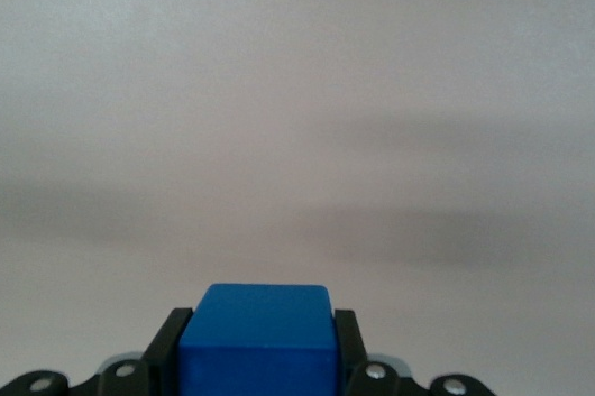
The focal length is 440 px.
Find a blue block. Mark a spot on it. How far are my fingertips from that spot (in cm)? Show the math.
Where the fingertips would meet: pixel (266, 333), depth ≈ 16.4 cm
Blue block: pixel (258, 342), depth ≈ 13.0 cm
Forward = object depth − fingertip depth = 13.0 − 16.4 = -3.4 cm
Right of the fingertips ≈ 0.0 cm
Down from the fingertips ≈ -1.0 cm
Total distance = √(forward² + right² + down²) = √((-3.4)² + 0.0² + (-1.0)²) = 3.5 cm
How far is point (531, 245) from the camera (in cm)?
43.0
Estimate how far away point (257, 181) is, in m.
0.42
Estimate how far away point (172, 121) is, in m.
0.41
